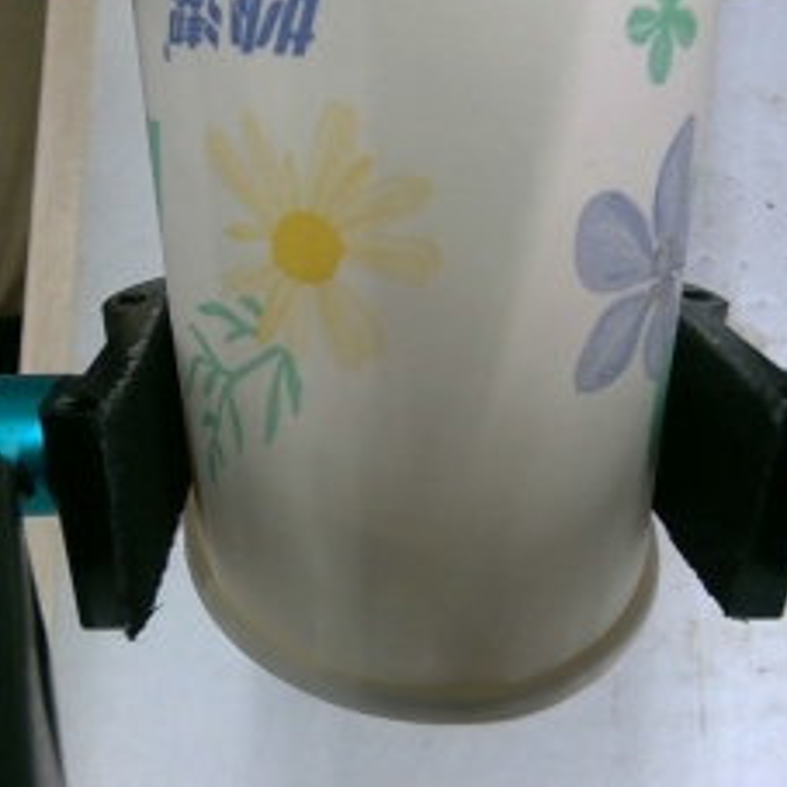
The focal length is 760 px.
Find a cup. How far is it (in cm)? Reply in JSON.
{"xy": [424, 119], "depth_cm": 6.5}
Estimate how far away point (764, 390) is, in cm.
7.9
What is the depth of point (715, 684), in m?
0.19
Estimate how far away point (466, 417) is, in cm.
7.5
